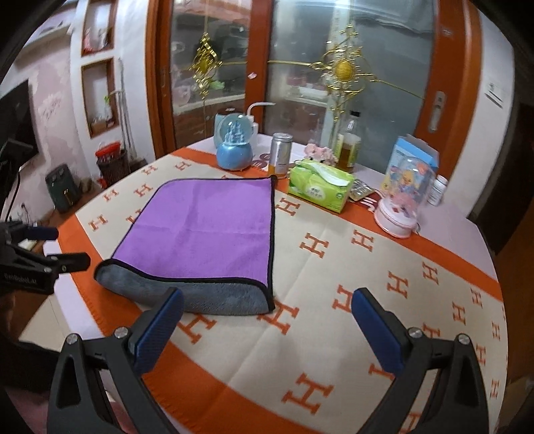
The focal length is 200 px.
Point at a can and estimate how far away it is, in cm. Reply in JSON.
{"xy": [280, 154], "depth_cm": 48.0}
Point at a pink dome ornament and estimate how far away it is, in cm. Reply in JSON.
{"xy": [400, 207], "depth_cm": 38.8}
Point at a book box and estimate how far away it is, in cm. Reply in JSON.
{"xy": [409, 146], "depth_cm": 41.2}
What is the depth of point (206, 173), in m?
0.524
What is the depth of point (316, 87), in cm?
61.6
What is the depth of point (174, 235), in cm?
34.6
